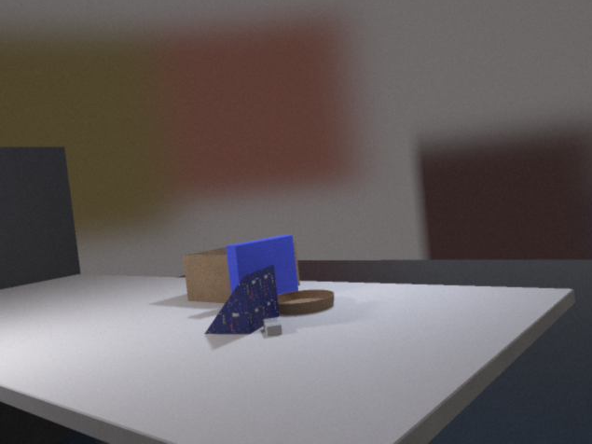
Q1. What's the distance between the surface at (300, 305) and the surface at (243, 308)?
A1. 15.5 centimetres

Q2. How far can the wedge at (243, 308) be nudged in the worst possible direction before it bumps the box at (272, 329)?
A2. 0.9 centimetres

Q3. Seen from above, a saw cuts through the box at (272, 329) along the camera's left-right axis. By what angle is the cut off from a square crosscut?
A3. 10°

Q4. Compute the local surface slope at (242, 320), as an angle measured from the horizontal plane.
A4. 90°

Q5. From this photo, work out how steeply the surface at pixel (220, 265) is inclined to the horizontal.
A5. 90°

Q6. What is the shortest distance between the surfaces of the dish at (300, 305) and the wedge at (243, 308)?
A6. 1.0 centimetres

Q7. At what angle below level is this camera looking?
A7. 3°

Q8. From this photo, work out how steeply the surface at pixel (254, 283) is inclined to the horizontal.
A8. 90°

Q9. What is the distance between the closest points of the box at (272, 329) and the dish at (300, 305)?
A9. 8.7 centimetres

